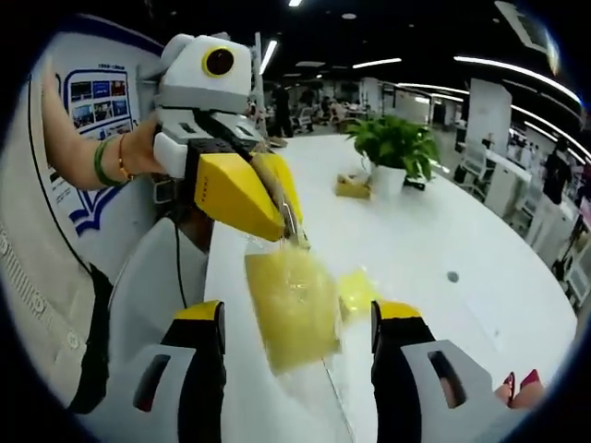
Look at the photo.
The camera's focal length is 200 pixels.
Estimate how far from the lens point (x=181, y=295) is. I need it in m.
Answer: I'd estimate 0.37 metres.
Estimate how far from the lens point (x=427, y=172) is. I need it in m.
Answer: I'd estimate 0.61 metres.
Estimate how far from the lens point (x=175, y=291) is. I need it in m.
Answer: I'd estimate 0.36 metres.
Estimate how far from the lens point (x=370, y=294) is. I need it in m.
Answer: I'd estimate 0.34 metres.
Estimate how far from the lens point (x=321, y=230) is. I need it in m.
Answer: I'd estimate 0.57 metres.
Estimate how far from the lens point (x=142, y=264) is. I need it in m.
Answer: I'd estimate 0.30 metres.
